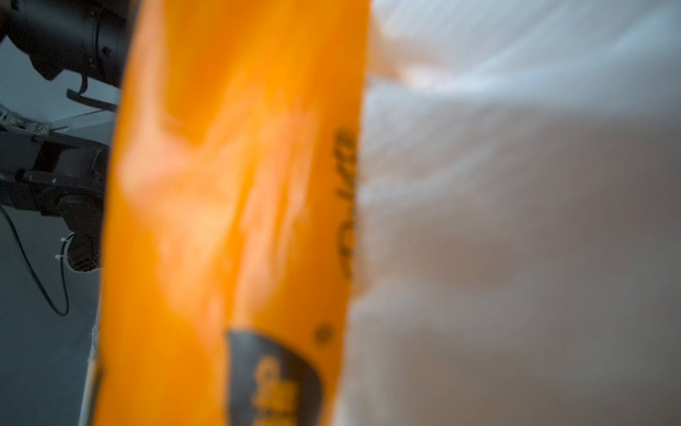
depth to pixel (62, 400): 11 inches
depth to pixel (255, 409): 3 inches
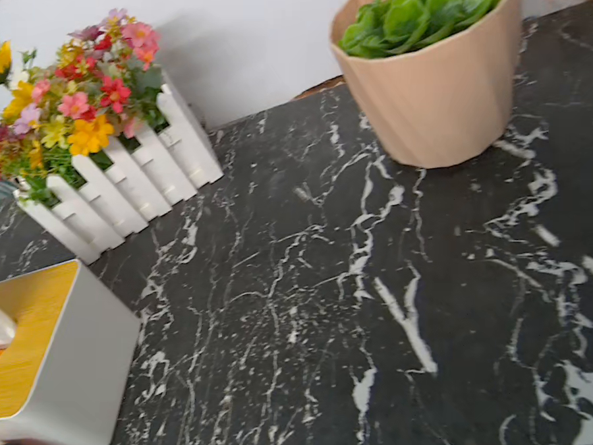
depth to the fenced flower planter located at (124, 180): 19 inches
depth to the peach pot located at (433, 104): 13 inches
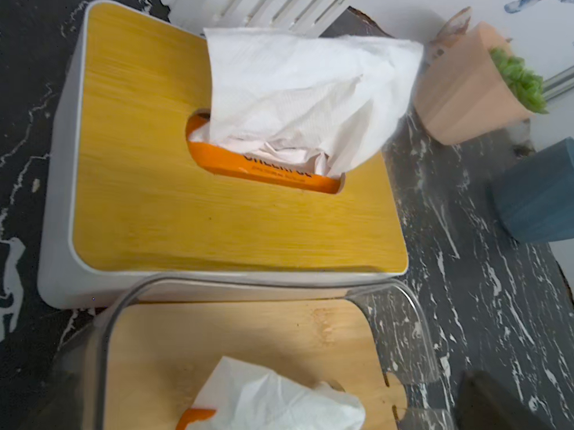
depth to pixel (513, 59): 19 inches
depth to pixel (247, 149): 9 inches
